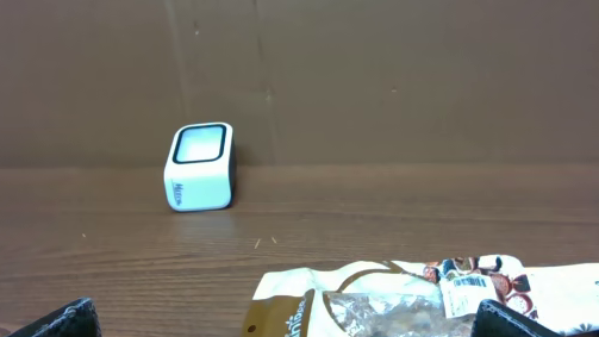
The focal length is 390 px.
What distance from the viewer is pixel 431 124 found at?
58.8 centimetres

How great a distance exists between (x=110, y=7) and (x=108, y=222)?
339mm

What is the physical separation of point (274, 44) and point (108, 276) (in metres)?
0.388

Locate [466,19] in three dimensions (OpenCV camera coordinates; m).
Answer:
(0.220, -0.196, 0.522)

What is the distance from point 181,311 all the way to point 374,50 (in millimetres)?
425

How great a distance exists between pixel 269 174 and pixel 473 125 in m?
0.315

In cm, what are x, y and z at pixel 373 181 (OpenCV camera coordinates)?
(10.7, 1.9, 57.1)

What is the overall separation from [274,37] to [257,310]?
39.8 centimetres

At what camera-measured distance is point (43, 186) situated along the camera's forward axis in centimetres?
65.9

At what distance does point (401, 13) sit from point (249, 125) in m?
0.284

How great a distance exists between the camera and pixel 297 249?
43.3 cm

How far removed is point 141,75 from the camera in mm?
641

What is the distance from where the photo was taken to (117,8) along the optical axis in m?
0.600

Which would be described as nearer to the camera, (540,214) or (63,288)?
(63,288)

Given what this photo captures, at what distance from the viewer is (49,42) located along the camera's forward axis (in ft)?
2.120

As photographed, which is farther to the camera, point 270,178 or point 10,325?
point 270,178

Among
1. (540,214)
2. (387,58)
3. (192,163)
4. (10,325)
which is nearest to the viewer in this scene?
(10,325)

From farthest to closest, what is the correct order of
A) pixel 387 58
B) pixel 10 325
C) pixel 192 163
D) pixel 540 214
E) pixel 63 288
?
1. pixel 387 58
2. pixel 192 163
3. pixel 540 214
4. pixel 63 288
5. pixel 10 325

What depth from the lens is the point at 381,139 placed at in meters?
0.612

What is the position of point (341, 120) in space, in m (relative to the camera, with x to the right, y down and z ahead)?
(0.065, -0.074, 0.611)

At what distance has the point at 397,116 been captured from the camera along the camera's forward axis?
59.3cm

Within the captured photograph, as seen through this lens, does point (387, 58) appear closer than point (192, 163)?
No

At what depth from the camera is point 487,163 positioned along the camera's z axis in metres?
0.592
